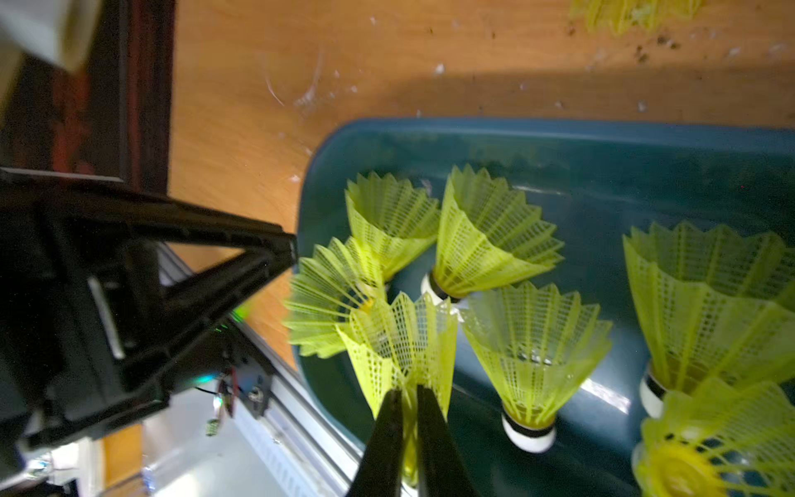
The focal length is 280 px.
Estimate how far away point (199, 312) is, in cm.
11.1
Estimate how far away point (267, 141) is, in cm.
29.7
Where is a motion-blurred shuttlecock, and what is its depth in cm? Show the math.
Location: (393, 214)
Edges: (367, 177), (420, 253)
Size in pixels = sqrt((420 - 367)^2 + (253 - 177)^2) = 93 px
Actual size: about 5.5 cm
Distance from the camera = focal length * actual size / size in pixels = 280 * 5.5 / 93 = 16.6 cm
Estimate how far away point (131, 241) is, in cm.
9.3
